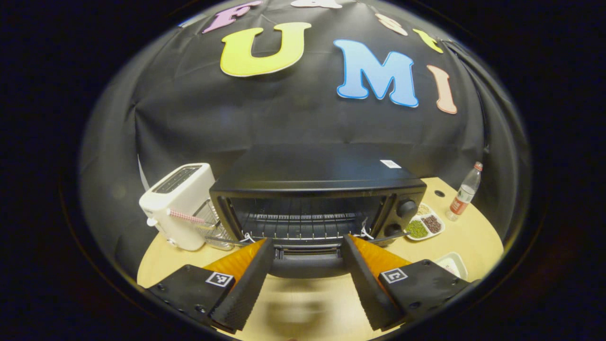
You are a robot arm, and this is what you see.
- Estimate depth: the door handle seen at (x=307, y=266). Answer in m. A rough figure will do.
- 0.13 m
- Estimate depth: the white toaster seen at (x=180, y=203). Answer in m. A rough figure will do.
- 0.22 m
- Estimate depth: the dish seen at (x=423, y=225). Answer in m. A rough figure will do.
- 0.30 m
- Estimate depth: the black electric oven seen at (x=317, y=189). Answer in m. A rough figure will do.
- 0.19 m
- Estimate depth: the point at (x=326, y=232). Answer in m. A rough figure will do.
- 0.31 m
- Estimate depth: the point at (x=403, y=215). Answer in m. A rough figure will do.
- 0.20 m
